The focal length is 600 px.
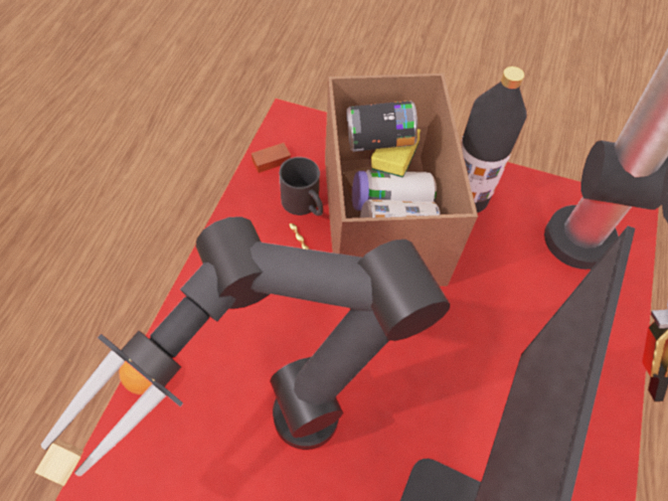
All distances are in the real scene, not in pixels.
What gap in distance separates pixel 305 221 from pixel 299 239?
1.82 inches

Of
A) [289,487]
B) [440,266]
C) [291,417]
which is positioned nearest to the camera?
[291,417]

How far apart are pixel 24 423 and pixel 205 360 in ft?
3.587

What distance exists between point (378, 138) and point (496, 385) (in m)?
0.446

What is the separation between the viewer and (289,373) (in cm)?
83.9

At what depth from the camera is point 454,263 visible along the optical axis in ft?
3.322

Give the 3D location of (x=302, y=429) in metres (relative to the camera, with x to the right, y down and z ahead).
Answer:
(-0.043, 0.248, 0.829)

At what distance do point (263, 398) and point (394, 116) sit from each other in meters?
0.499

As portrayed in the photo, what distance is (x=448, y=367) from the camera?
100.2 centimetres

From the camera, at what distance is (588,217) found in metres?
1.033

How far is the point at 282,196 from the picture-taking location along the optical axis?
112.2 centimetres

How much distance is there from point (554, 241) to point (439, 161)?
0.254 meters

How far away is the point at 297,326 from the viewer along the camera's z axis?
1.029 m

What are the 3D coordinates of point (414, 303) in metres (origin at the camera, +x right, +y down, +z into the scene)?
(0.083, 0.055, 0.631)

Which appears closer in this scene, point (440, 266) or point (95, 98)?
point (440, 266)

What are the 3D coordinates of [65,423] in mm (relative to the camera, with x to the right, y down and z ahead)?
(-299, 193, 658)

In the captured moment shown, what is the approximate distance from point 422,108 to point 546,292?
1.307 ft

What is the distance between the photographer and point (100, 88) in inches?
97.27

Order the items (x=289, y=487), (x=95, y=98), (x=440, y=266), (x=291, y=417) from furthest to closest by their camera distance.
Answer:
(x=95, y=98) > (x=440, y=266) > (x=289, y=487) > (x=291, y=417)

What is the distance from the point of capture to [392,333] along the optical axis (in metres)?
0.655

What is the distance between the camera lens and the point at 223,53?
2.607 meters

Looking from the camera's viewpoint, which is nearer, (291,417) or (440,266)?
(291,417)
